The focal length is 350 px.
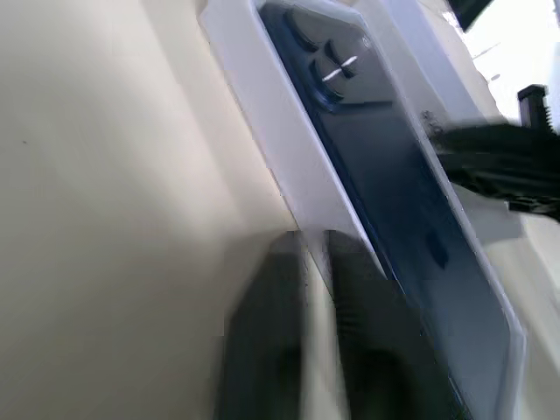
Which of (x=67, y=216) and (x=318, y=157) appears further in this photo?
(x=318, y=157)

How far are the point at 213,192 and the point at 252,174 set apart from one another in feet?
0.054

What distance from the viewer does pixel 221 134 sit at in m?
0.108

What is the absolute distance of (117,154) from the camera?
84 mm

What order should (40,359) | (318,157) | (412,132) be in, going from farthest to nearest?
1. (412,132)
2. (318,157)
3. (40,359)

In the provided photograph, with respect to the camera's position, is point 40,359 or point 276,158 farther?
point 276,158

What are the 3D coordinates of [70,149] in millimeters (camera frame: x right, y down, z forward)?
(-47, -14, 77)

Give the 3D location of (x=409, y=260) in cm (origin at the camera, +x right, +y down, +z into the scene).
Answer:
(4.1, 1.5, 11.0)

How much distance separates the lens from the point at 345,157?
0.104 metres

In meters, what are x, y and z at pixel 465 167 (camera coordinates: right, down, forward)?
(0.090, -0.022, 0.167)

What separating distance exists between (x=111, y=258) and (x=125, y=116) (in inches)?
1.50

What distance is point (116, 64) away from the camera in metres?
0.093

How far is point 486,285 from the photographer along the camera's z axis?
14.9 centimetres

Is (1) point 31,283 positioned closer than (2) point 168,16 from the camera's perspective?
Yes

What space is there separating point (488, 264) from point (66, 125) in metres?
0.174

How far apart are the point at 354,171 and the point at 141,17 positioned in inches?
3.20

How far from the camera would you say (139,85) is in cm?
9.6

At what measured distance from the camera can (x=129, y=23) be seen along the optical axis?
0.101 metres

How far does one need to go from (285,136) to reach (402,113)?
0.074m

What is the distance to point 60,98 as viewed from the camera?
0.263ft

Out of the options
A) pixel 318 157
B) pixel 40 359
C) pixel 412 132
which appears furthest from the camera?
pixel 412 132

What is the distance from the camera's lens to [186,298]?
8.2 centimetres
